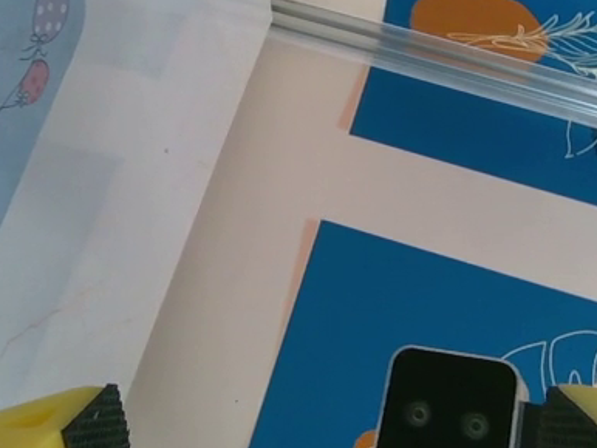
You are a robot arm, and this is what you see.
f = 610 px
Input: What is the distance between the camera and the aluminium rail at <520, 74>?
Output: 71.8 centimeters
